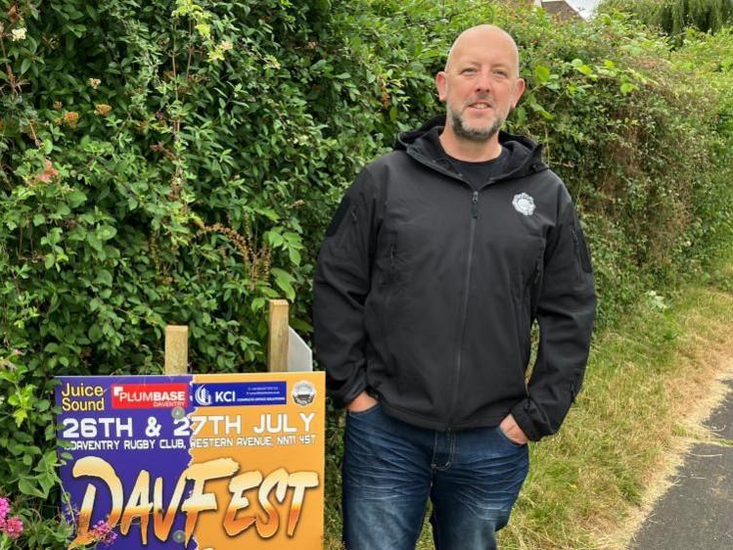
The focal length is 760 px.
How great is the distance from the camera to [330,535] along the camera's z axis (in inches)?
130

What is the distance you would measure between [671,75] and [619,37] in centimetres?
162

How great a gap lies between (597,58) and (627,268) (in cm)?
198

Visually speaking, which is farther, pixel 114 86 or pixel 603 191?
pixel 603 191

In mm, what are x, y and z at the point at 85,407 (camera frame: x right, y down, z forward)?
(-817, 386, 2189)

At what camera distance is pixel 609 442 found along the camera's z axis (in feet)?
15.6

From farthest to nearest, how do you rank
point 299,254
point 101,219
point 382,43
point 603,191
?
point 603,191 > point 382,43 > point 299,254 > point 101,219

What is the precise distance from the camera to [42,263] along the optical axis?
7.13ft

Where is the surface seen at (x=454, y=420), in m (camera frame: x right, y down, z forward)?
(0.28, 0.46, 2.42)

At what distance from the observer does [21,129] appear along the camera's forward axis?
220 centimetres

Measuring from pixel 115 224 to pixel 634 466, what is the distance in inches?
141

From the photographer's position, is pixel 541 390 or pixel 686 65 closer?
pixel 541 390

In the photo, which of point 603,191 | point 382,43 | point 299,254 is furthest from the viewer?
point 603,191

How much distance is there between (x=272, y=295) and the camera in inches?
107

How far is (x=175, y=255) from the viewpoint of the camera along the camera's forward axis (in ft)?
8.32

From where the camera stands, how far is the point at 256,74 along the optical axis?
2.79 meters

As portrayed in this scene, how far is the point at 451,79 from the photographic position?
250 centimetres

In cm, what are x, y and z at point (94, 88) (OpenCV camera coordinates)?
(-89, -61, 246)

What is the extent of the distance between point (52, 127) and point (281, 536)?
144cm

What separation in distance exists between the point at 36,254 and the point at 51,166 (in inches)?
10.4

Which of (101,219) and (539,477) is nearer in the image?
(101,219)

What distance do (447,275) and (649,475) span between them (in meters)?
3.01

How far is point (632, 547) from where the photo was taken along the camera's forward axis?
3972 mm
